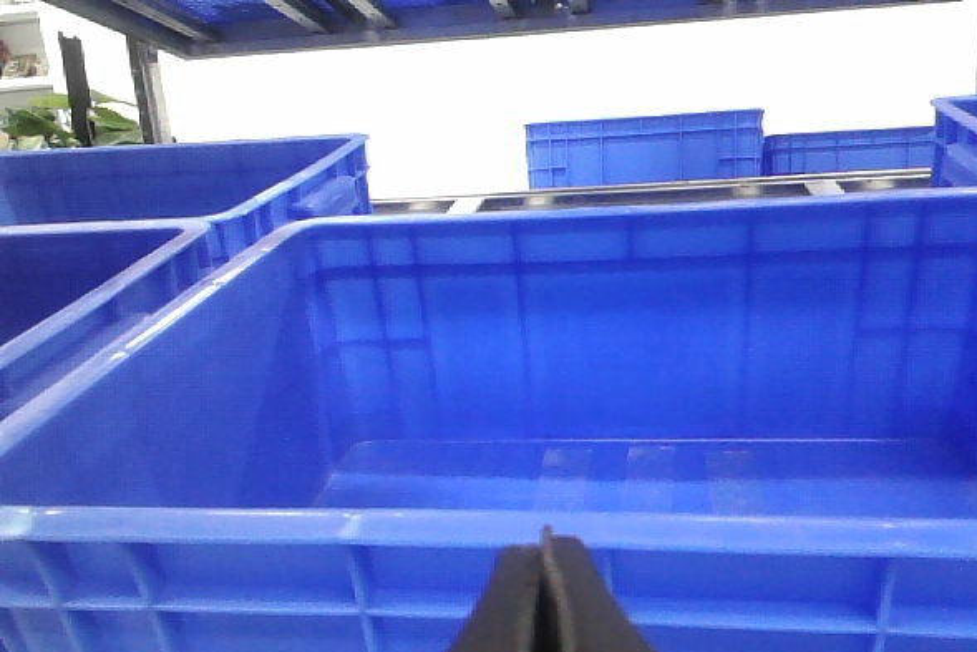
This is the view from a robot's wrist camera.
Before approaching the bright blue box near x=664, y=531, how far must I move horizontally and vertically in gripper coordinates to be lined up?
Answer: Right 1.2 inches, down 1.5 inches.
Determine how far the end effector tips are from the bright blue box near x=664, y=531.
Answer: Roughly 3.8 inches.
